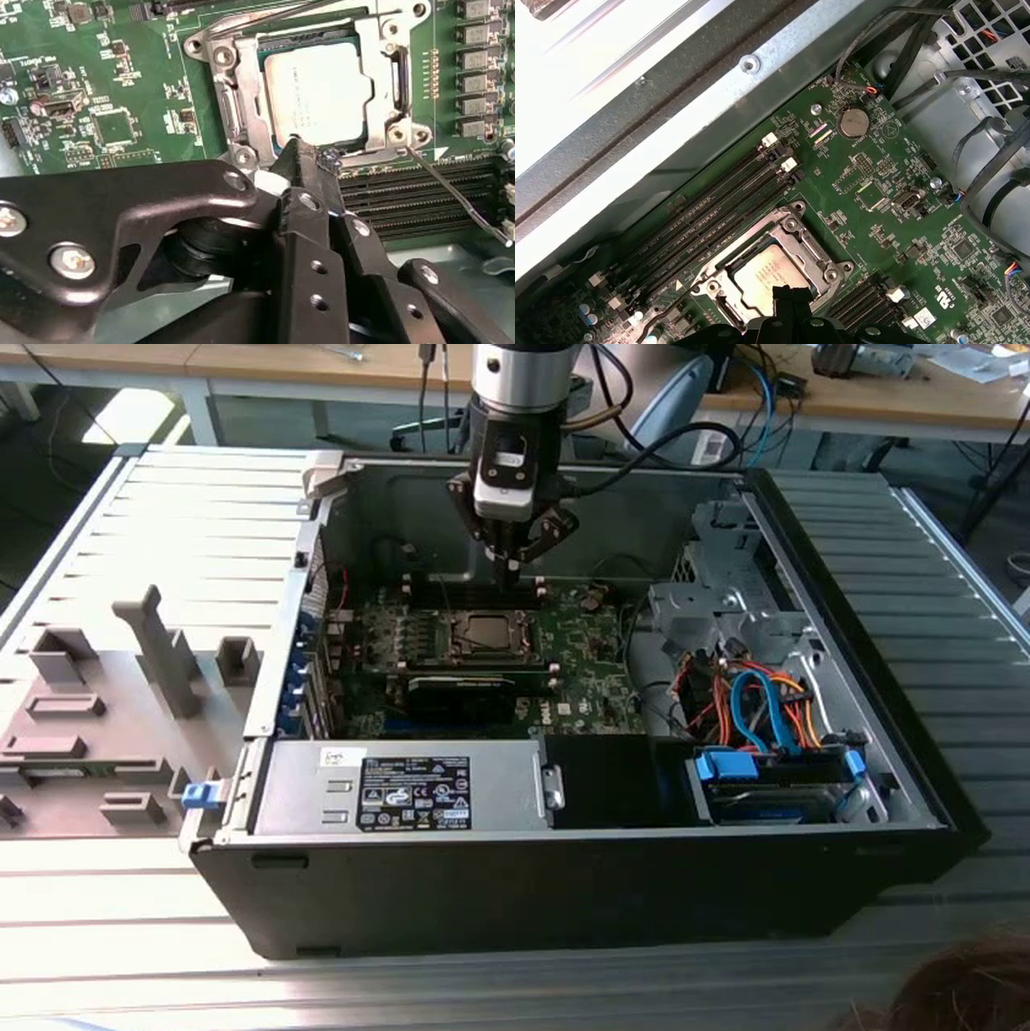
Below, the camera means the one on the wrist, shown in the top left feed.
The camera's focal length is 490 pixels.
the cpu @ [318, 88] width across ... 4 cm
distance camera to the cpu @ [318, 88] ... 21 cm
